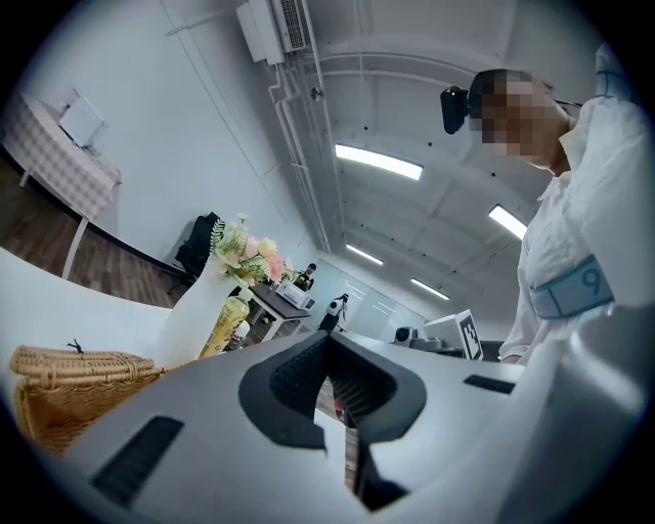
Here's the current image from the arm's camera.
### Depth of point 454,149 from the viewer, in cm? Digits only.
156.8

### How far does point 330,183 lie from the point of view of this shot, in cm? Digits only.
348.2

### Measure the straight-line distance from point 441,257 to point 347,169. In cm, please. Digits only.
336.4

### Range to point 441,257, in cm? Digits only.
366.9

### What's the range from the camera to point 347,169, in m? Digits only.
3.178

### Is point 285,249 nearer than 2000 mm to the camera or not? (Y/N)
N

